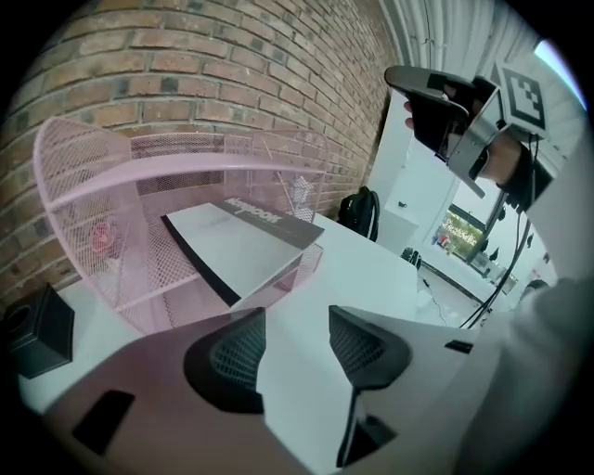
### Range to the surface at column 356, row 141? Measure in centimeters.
Roughly 81.7 cm

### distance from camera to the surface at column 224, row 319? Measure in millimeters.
Roughly 71 mm

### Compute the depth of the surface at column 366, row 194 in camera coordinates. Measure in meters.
Roughly 0.778 m

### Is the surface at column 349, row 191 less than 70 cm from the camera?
No

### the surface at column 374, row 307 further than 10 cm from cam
Yes

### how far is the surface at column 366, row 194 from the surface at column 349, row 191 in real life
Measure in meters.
Roughly 0.378 m

